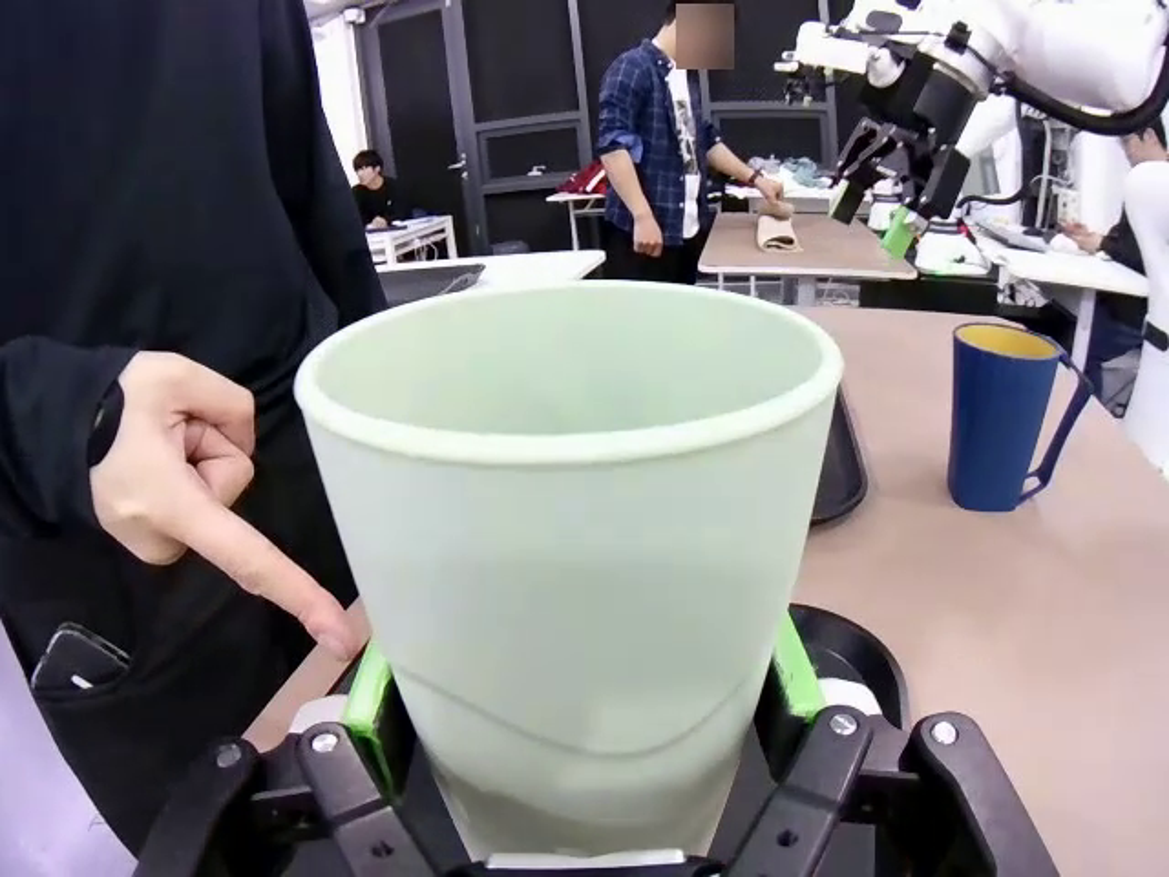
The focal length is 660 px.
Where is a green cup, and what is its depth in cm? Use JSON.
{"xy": [565, 510], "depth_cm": 6.8}
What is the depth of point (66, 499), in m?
0.203
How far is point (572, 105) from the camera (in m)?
4.386
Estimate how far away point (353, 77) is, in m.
4.541
